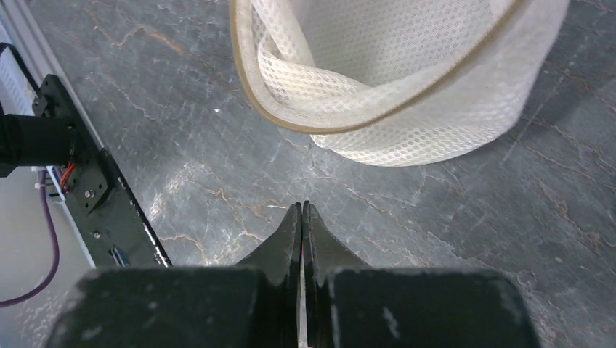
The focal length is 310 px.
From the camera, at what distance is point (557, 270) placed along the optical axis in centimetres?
19.5

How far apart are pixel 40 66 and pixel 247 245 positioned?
43.1cm

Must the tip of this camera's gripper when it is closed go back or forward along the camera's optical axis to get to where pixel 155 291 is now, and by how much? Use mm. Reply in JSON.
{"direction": "back", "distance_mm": 117}

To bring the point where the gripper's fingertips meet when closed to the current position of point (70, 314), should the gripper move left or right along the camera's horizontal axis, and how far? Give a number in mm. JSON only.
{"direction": "left", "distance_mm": 22}

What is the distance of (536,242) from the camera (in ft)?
0.653

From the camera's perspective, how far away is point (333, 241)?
3.80 inches

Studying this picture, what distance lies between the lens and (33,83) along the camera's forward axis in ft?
1.508

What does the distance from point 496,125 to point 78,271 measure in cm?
52.3

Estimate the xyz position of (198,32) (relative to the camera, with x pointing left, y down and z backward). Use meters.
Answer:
(0.109, -0.145, -0.317)

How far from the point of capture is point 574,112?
187mm

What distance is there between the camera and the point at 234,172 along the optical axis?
305 millimetres

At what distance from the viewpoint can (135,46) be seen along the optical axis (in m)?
0.361

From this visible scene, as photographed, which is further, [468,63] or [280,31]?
[280,31]

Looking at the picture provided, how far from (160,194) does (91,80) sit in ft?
0.620

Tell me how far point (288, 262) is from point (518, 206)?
188 mm

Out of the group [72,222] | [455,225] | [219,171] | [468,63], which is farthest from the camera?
[72,222]

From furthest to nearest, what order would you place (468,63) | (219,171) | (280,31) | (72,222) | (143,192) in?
(72,222)
(143,192)
(219,171)
(280,31)
(468,63)

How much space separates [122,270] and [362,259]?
233 mm

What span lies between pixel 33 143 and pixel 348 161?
1.207ft

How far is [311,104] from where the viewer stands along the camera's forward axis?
174 mm

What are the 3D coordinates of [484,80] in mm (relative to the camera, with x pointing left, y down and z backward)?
(-90, -48, -157)

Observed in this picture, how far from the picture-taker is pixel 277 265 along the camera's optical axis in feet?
0.255

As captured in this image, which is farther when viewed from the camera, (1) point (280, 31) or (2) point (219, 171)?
(2) point (219, 171)

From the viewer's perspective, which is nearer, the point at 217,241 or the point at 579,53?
the point at 579,53

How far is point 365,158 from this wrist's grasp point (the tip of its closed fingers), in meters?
0.078

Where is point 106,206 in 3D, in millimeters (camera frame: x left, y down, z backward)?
(255, 40, -397)

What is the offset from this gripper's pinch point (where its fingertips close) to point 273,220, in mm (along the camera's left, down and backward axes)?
(29, 25, -138)
